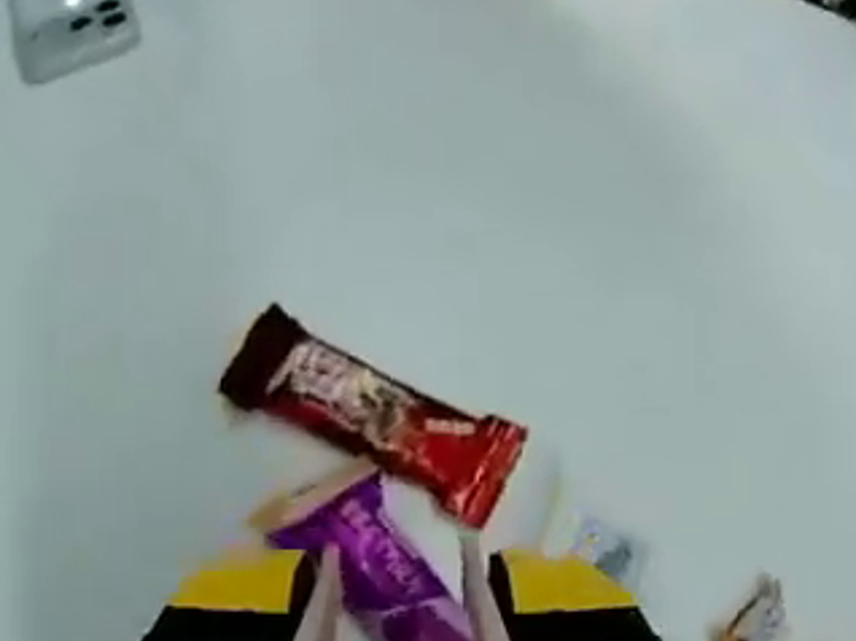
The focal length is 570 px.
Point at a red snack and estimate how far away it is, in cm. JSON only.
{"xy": [289, 375], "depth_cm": 17.7}
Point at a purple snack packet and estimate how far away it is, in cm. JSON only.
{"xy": [402, 604], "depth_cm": 14.3}
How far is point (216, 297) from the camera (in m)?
0.20
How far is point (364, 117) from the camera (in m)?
0.26
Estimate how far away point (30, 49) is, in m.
0.25
